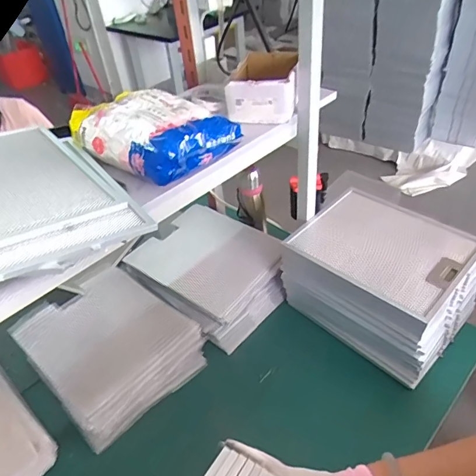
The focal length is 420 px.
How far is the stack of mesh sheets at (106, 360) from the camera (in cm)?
93.8
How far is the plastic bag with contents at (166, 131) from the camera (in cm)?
71.5
